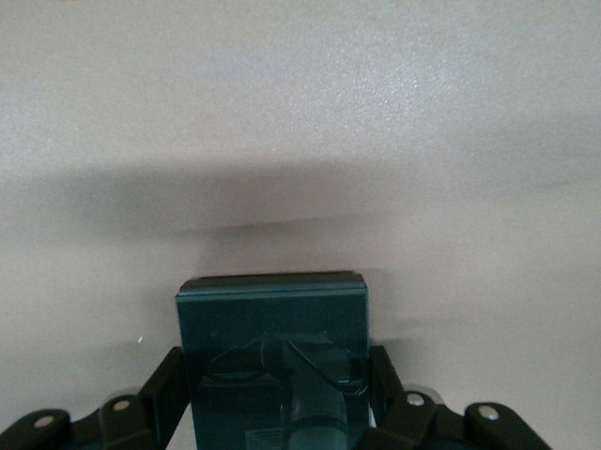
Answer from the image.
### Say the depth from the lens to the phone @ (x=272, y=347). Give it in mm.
That's 138 mm.

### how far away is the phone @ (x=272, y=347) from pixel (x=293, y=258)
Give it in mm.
It comes to 35 mm.

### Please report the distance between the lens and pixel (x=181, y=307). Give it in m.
It's about 0.136 m away.

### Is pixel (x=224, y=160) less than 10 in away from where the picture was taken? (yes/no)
yes

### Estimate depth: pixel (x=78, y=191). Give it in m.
Pixel (x=78, y=191) sits about 0.138 m away.

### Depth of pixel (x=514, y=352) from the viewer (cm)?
15.3 cm from the camera.

